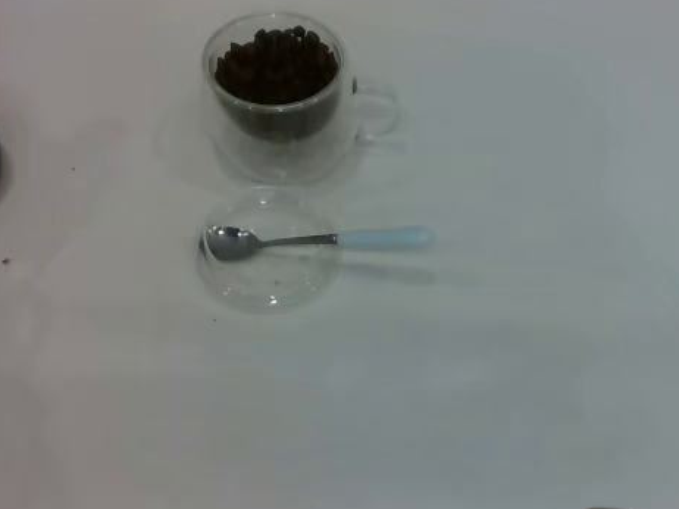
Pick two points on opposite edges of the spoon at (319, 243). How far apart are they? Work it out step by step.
Physical span ≈ 13.6 cm
Endpoints: (207, 243), (429, 244)
Span in pixels = √((429 − 207)² + (244 − 243)²) = 222 px
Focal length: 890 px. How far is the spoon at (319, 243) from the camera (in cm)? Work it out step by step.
Distance from the camera = focal length × physical span ÷ span in pixels = 890 × 13.6 ÷ 222 = 54.5 cm
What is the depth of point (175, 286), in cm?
53.1
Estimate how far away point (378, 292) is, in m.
0.54
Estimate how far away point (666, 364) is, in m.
0.54
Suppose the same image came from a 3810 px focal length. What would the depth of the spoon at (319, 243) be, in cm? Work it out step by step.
Distance from the camera = focal length × physical span ÷ span in pixels = 3810 × 13.6 ÷ 222 = 233.4 cm
